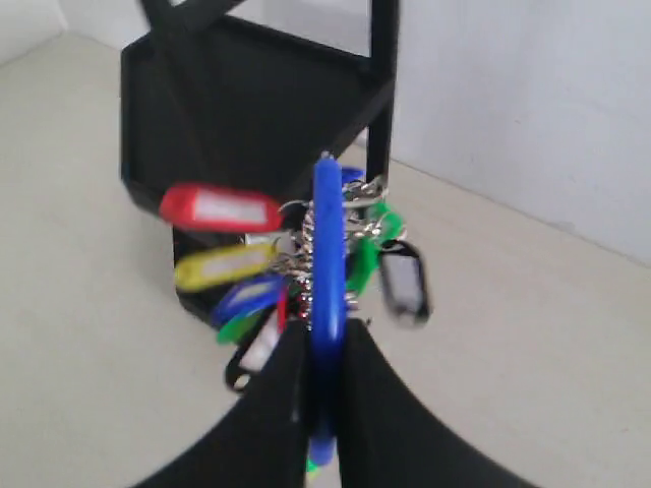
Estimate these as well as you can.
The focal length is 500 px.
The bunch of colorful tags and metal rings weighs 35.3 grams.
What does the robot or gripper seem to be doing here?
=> It seems to be handling a bunch of colorful key tags near a black stand.
what depth is the spot at pixel (156, 417) at
=> Maybe 0.417 m.
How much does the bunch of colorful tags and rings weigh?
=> 35.3 grams
Give me the range from the camera to the spot at pixel (497, 294).
=> Looks like 0.487 m.
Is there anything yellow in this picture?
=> Yes, there is a yellow tag.
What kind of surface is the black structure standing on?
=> A plain, pale beige surface
